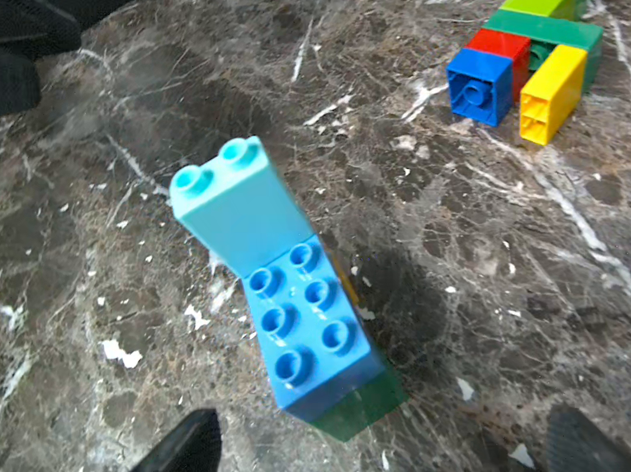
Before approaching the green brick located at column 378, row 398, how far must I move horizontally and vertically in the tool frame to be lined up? 0.1 centimeters to the right, 4.0 centimeters down
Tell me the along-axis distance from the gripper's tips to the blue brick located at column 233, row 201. about 4.7 centimeters
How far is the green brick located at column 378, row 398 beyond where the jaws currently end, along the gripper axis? about 3.9 centimeters
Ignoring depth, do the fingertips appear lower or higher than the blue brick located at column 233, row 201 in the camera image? lower
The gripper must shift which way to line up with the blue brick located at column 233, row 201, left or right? left
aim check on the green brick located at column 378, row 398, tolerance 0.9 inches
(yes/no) no
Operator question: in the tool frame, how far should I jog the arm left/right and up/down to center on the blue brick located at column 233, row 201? 4.5 centimeters to the left, 3.2 centimeters up
